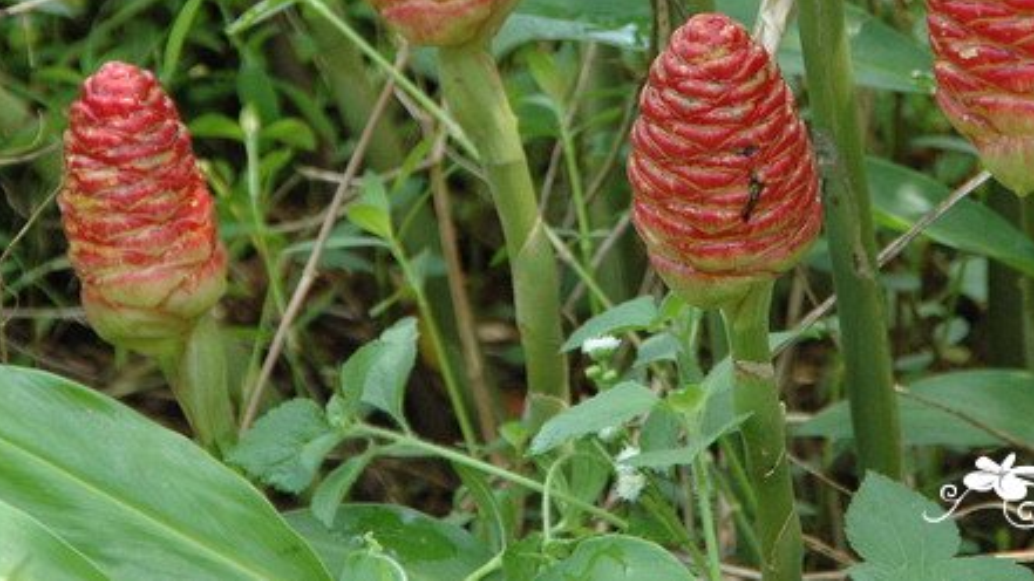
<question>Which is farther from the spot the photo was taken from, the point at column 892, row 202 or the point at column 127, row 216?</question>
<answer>The point at column 892, row 202</answer>
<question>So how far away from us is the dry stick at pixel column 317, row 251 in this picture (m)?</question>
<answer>Roughly 0.991 meters</answer>
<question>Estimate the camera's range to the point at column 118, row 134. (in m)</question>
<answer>Roughly 0.888 meters</answer>
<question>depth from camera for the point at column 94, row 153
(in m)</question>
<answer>Roughly 0.889 meters</answer>
